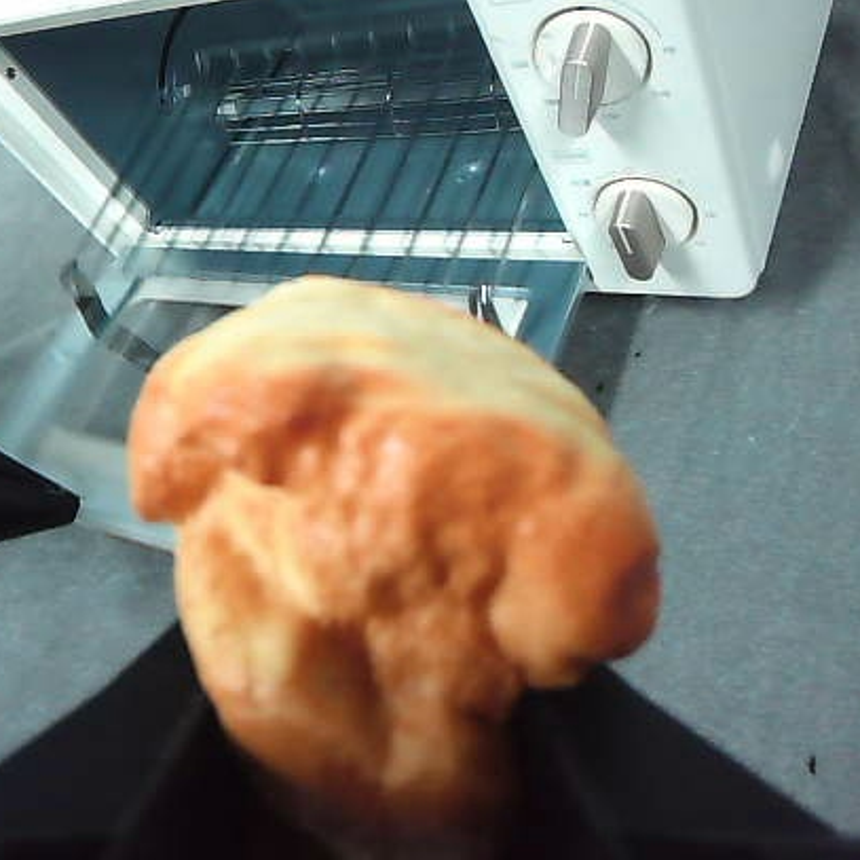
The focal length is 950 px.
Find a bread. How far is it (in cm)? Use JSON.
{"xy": [398, 544], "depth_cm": 7.6}
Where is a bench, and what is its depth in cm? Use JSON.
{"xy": [848, 544], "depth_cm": 32.9}
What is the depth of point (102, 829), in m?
0.067
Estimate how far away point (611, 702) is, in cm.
8.3
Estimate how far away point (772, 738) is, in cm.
30.6
